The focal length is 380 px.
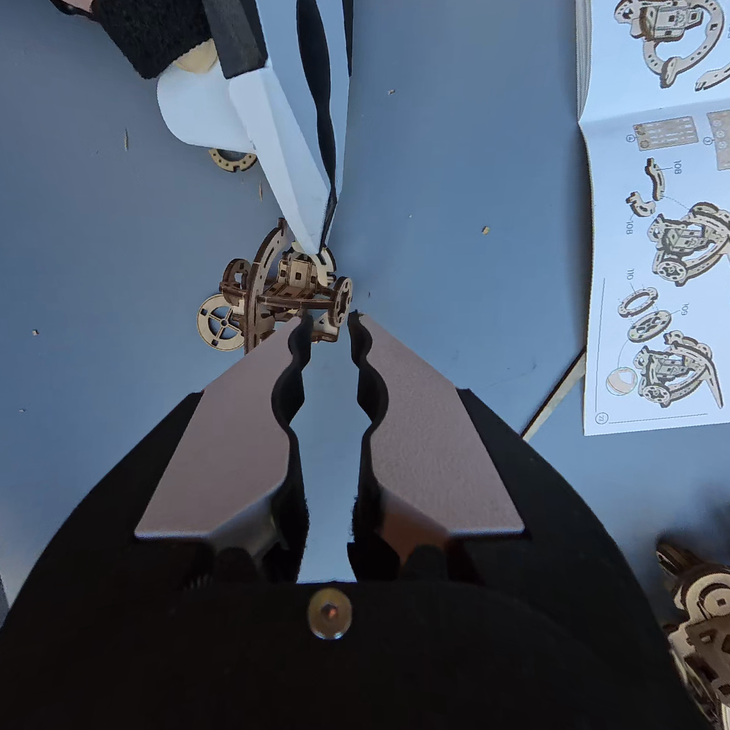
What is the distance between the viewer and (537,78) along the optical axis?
0.565 feet

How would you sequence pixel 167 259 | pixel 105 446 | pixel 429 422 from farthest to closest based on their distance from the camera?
pixel 105 446 → pixel 167 259 → pixel 429 422

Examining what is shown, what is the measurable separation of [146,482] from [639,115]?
0.769 ft

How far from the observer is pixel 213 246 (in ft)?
0.607

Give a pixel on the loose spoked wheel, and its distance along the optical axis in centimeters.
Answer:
[220, 329], 19.2 centimeters

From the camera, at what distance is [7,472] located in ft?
0.689

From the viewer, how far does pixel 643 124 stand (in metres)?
0.173

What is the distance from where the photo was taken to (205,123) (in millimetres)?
127

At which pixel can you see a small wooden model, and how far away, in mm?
(283, 286), 159 mm

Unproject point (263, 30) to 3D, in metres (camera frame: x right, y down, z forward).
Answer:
(-0.027, -0.089, 0.096)

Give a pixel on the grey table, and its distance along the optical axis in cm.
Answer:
(33, 145), 17.3 cm

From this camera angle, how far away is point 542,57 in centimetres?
17.0

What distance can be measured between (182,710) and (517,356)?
0.190 m

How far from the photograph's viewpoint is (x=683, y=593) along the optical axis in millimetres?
194

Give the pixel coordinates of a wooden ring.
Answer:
(232, 159)

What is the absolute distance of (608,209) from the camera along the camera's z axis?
0.574ft

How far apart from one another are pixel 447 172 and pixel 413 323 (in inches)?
2.89

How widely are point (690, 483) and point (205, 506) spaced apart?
24.9cm

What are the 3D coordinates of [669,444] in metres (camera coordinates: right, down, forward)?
(0.155, 0.041, 0.210)

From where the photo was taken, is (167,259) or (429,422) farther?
(167,259)

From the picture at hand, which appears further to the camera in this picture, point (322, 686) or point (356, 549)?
point (356, 549)

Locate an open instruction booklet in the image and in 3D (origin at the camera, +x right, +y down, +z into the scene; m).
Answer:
[689,193], at (0.141, -0.075, 0.174)
